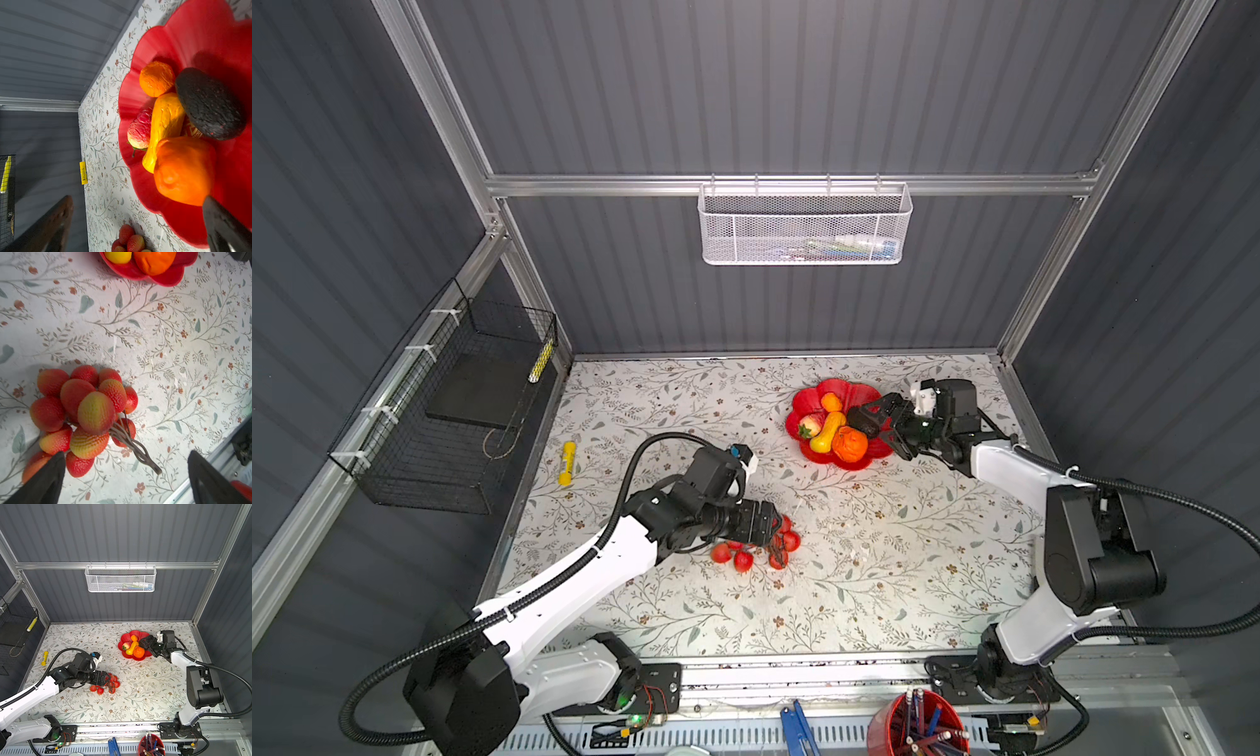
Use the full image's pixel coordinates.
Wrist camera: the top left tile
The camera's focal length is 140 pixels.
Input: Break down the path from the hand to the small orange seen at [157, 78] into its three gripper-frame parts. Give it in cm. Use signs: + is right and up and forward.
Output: (2.9, 4.9, 14.6)
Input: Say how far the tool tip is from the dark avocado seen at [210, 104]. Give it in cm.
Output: 10.5
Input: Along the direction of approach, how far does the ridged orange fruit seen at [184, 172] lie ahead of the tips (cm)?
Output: 4.0
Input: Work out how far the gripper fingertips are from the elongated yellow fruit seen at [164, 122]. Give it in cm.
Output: 11.4
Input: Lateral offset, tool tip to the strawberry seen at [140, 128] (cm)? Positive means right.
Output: 0.5
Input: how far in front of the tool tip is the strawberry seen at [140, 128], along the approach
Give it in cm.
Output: 13.3
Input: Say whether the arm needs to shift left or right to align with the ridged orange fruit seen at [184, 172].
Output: right
